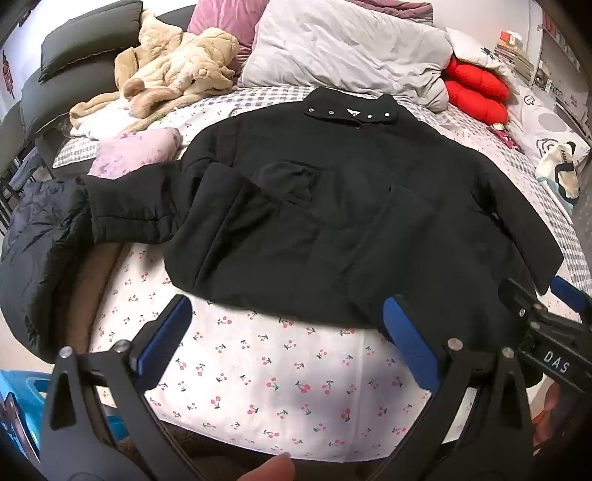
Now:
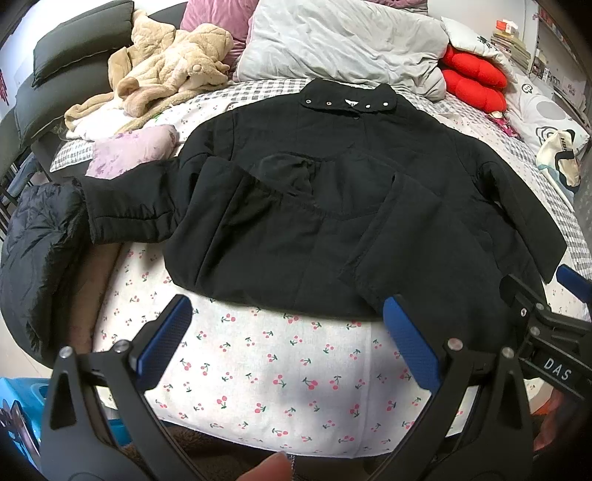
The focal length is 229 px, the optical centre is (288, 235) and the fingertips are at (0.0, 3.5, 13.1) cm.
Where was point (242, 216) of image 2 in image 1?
[241, 222]
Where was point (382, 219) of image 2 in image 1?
[376, 229]
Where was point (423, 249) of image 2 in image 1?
[415, 259]
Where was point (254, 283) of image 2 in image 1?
[251, 288]
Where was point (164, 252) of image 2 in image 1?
[164, 254]
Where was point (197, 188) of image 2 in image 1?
[199, 193]
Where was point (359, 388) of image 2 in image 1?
[351, 393]
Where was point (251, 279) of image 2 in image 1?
[248, 284]
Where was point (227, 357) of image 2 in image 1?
[222, 359]
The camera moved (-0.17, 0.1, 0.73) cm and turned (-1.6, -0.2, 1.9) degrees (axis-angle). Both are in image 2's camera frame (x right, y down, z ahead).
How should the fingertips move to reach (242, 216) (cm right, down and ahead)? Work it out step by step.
Same point in image 1: (241, 222)
Lens distortion: small
With the camera's turn undone = (241, 222) rotated by (1.6, 0.2, -1.9) degrees = (241, 217)
Shift in x = 241 - 242 = -1 px, too small to triangulate
Estimated depth: about 25.9 cm
Right of the camera: about -5.4 cm
Down from the camera: about -2.2 cm
From the fingertips = (right, down, depth) - fingertips = (-5.4, -2.2, 25.9) - (0.0, 3.5, 13.1) = (-5.4, -5.7, 12.8) cm
Between the fingers? no
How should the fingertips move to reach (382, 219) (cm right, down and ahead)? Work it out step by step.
Same point in image 1: (376, 229)
Lens distortion: small
With the camera's turn undone = (376, 229) rotated by (1.6, 0.2, -1.9) degrees = (377, 220)
Shift in x = 377 - 382 = -5 px, too small to triangulate
Estimated depth: about 17.1 cm
Right of the camera: about 7.5 cm
Down from the camera: about -1.3 cm
From the fingertips = (right, down, depth) - fingertips = (7.5, -1.3, 17.1) - (0.0, 3.5, 13.1) = (7.5, -4.8, 4.0) cm
Between the fingers? no
